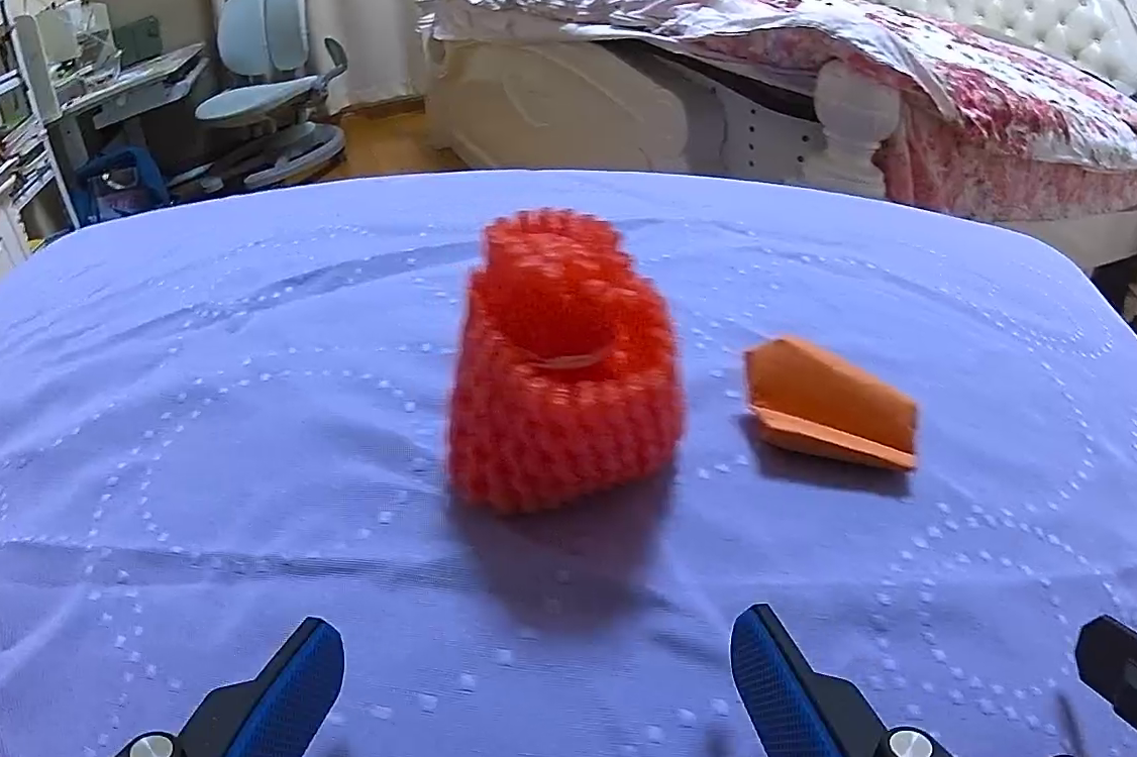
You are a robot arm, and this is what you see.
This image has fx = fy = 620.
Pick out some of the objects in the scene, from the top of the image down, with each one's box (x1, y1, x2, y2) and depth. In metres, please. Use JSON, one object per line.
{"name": "orange folded paper", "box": [448, 210, 685, 514], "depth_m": 0.126}
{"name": "orange folded paper", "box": [745, 336, 917, 470], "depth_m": 0.172}

